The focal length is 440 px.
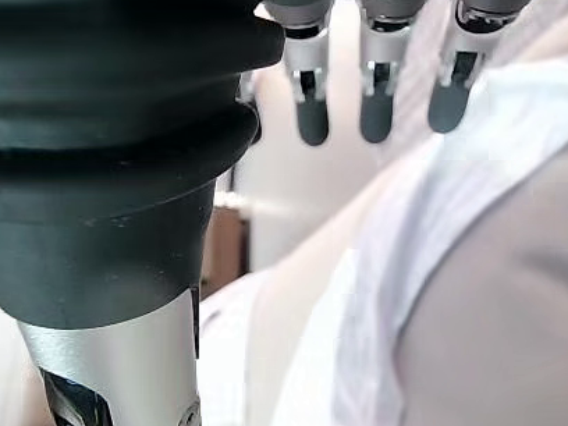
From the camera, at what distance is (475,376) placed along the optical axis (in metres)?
0.294

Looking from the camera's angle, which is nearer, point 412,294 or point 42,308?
point 42,308

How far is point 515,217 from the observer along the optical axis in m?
0.321

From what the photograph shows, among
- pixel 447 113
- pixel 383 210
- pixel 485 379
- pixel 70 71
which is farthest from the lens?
pixel 383 210

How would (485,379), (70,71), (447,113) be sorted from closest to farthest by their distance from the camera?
(70,71) → (447,113) → (485,379)

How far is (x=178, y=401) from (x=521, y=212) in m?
0.318

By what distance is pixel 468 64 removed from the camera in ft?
0.501

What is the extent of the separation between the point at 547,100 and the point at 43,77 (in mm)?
394

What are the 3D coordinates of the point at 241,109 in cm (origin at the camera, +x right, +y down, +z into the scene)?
(-0.6, -1.5, 6.7)

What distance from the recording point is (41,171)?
4.7 cm

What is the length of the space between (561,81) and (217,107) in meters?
0.382

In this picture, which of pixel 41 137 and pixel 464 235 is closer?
pixel 41 137

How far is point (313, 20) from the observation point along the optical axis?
0.418ft

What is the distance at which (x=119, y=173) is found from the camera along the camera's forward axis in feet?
0.162

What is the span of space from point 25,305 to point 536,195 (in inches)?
13.65

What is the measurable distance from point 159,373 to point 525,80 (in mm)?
397

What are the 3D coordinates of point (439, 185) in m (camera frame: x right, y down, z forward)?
(0.134, -0.023, 0.370)

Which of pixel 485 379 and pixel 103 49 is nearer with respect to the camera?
pixel 103 49

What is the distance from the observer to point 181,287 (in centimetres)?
6.4

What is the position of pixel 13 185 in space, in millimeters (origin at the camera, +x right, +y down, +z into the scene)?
(-27, -3, 46)

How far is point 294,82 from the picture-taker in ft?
0.509

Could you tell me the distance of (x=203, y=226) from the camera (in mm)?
65

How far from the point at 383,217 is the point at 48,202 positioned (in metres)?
0.375
